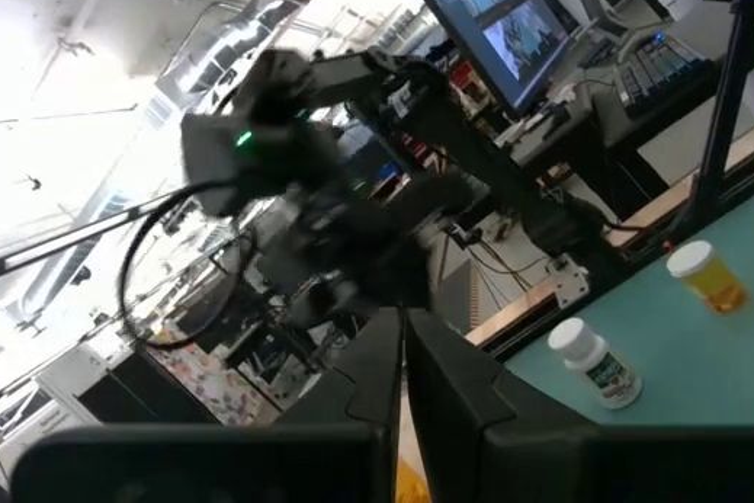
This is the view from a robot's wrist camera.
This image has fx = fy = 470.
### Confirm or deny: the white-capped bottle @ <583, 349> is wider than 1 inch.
yes

